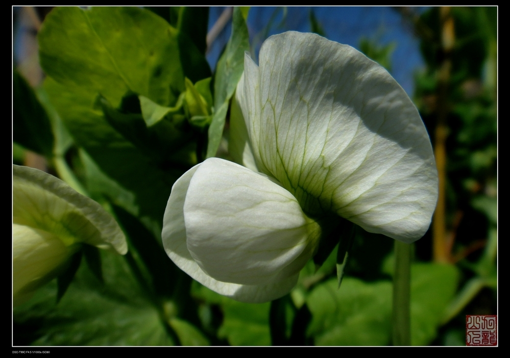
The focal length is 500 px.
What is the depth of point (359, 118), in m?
0.051
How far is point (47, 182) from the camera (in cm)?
6.0
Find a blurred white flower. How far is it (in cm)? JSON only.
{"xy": [53, 228], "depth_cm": 6.6}
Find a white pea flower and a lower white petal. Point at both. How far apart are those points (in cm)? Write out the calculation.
White pea flower: at (301, 168), depth ≈ 5.7 cm
Lower white petal: at (193, 267), depth ≈ 5.9 cm
Gap across the image ≈ 1.7 cm
Depth gap = 5.9 - 5.7 = 0.2 cm
Total distance = sqrt(gap across the image^2 + depth gap^2) = sqrt(1.7^2 + 0.2^2) = 1.7 cm
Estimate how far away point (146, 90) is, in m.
0.069
